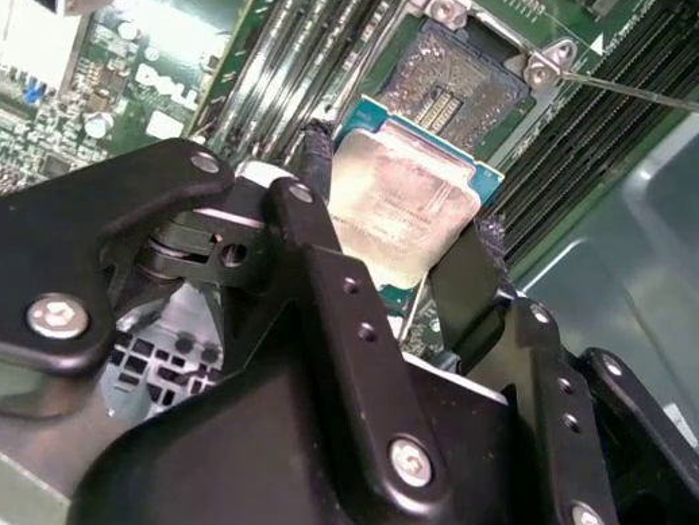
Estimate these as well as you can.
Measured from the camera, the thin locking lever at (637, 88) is 213 mm away.
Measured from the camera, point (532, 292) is 266 mm away.
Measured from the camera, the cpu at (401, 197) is 144 mm away.
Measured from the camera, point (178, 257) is 102 mm away.
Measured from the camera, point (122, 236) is 81 mm away.
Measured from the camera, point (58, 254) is 69 mm away.
